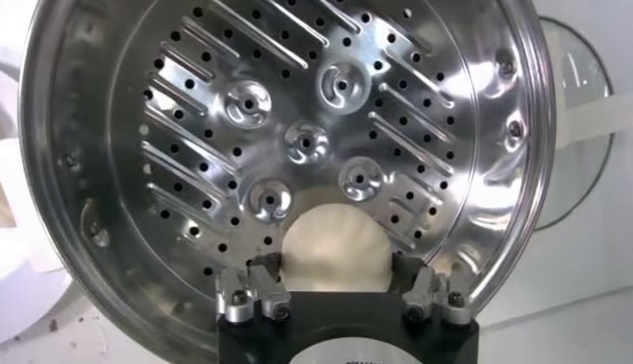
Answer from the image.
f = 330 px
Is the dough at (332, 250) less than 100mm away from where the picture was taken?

No

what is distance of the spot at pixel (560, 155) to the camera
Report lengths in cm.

45.4cm.

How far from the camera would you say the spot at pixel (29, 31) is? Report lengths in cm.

The depth is 15.6cm.

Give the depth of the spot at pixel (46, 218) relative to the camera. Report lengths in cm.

I'd estimate 17.0cm.

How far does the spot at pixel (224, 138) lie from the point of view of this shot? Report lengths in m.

The depth is 0.243m.

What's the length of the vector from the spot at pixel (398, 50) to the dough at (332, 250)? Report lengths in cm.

Looks like 15.9cm.

